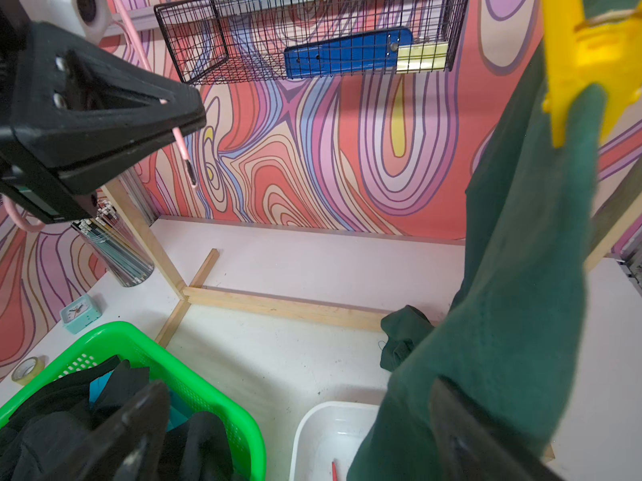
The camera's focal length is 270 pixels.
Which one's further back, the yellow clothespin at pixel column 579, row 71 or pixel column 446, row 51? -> pixel column 446, row 51
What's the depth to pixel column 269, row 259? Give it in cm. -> approximately 64.6 centimetres
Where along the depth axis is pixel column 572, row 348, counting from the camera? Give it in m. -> approximately 0.066 metres
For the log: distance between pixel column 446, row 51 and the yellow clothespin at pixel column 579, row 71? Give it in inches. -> approximately 11.1 inches
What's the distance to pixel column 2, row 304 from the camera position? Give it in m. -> approximately 0.515 metres
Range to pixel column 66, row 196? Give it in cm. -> approximately 13.6 centimetres
